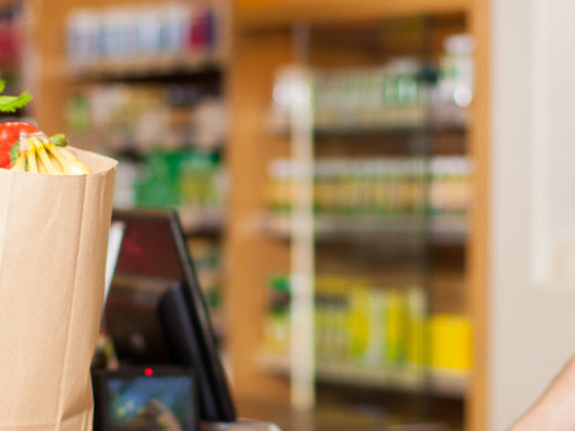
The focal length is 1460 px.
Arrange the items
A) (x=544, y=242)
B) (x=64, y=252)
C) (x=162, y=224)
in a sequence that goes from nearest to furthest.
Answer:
(x=64, y=252), (x=162, y=224), (x=544, y=242)

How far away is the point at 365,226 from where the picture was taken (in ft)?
18.2

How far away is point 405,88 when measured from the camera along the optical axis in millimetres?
5349

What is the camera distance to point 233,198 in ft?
19.4

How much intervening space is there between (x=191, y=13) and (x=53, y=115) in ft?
3.28

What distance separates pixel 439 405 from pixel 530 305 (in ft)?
4.72

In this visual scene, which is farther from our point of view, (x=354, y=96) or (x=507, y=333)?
(x=354, y=96)

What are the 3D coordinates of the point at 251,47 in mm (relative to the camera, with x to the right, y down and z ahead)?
(-147, -680, 5938)

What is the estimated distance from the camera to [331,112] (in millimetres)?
5626

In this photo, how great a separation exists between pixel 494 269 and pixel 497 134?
17.1 inches

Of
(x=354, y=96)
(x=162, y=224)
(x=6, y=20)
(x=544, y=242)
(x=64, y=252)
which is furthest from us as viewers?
(x=6, y=20)

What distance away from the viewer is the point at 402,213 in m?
5.35

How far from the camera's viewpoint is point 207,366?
8.56ft

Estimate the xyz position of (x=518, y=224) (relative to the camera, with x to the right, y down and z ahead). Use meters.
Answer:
(0.73, 0.03, 4.68)

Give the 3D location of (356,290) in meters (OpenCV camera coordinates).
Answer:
(0.26, 0.29, 5.64)

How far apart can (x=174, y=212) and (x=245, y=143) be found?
10.8 ft

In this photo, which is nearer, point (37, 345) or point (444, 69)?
point (37, 345)

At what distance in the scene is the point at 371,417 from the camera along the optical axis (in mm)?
5482

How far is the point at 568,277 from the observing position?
4618 millimetres

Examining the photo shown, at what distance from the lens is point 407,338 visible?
5432 mm

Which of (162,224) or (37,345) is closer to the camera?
(37,345)

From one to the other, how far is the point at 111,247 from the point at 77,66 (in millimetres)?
4214

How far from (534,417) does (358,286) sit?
3.17 meters
